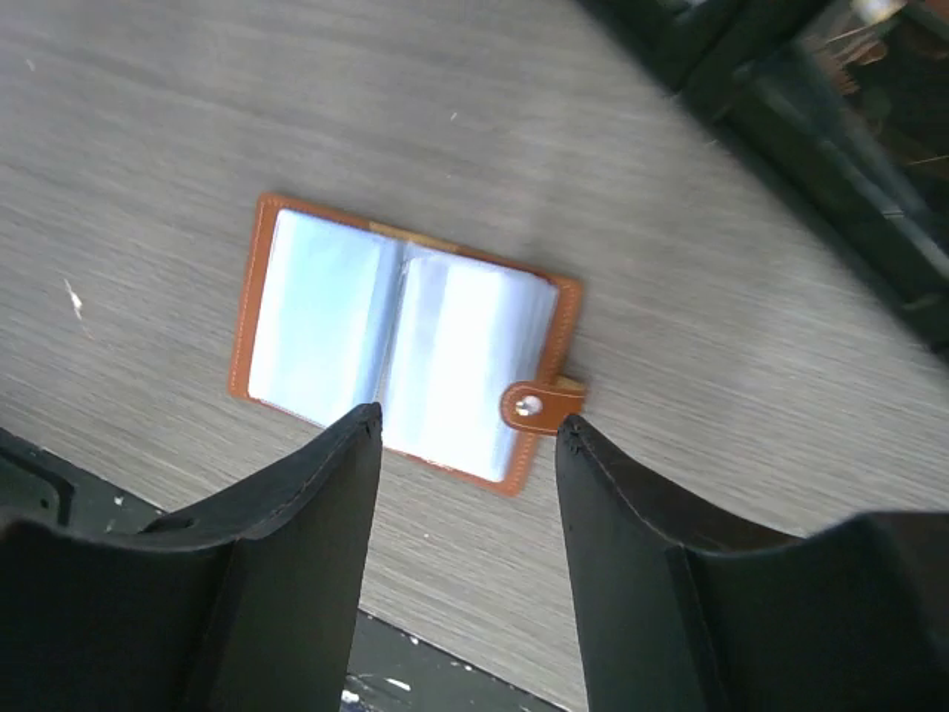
- Please say distance from gripper finger tip until the card holder at column 539, row 399. A rough figure will do.
- 4 in
